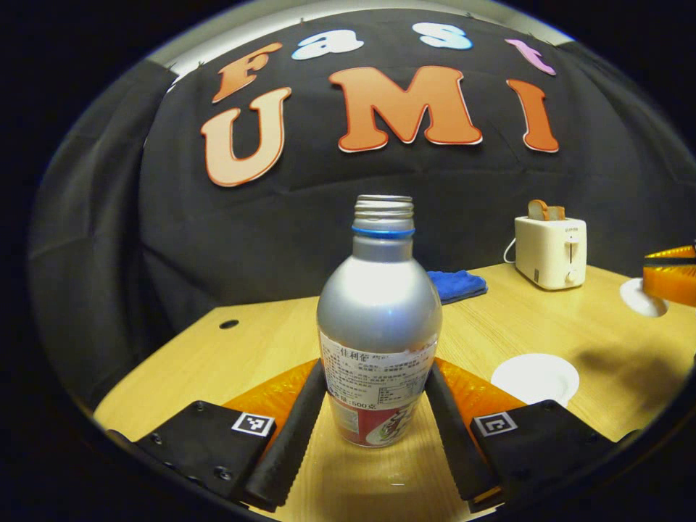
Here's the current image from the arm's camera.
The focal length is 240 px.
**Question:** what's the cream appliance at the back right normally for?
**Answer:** toasting bread

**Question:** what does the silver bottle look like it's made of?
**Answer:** It looks like it's made of metal, probably aluminum.

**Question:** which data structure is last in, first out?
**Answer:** a stack

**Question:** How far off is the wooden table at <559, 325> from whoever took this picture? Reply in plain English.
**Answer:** Its depth is about 0.220 m.

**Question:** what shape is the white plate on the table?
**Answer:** round and flat

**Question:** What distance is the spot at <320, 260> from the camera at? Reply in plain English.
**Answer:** About 0.582 m.

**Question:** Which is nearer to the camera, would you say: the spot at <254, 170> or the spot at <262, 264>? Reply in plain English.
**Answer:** Pretty sure it's the spot at <254, 170>.

